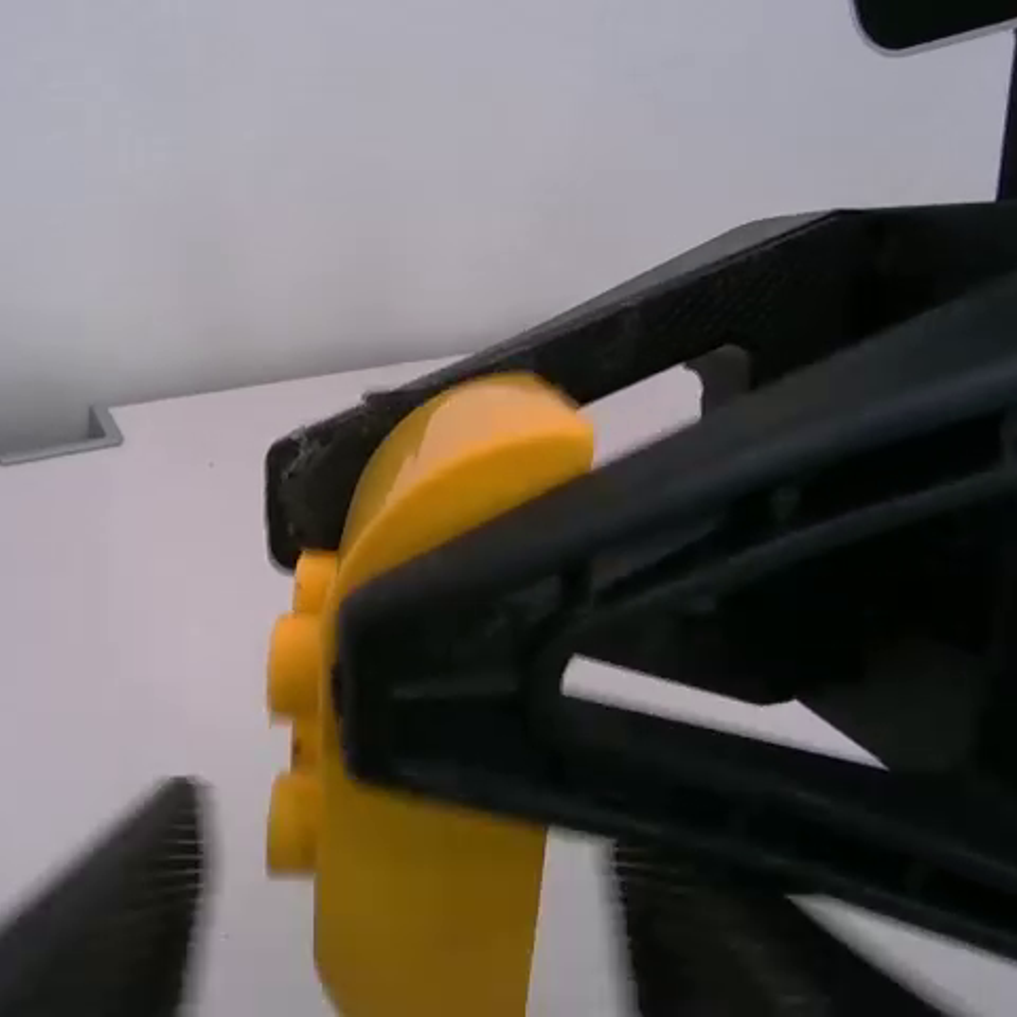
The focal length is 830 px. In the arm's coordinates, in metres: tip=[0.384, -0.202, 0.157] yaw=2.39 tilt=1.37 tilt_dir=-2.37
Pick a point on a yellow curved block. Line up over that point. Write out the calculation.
Yellow curved block: at (424, 884)
Going straight down, the gripper lands at: (412, 816)
Error right in the image ≈ -0.003 m
Error up in the image ≈ -0.018 m
Image right, in the arm's axes = (cos(yaw), sin(yaw)) = (cos(2.39), sin(2.39)) = (-0.731, 0.683)
Image up, in the arm's axes = (-sin(yaw), cos(yaw)) = (-0.683, -0.731)
Move = error right × image right + error up × image up = -0.003 × (-0.731, 0.683) + (-0.018) × (-0.683, -0.731) = (0.014, 0.011) m
New position = tip + move = (0.384, -0.202) + (0.014, 0.011) = (0.398, -0.191) m
Length of the move = √(0.014² + 0.011²) = 0.018 m
Lined up before the move (within 0.02 m)? 0.018 < 0.02, so yes
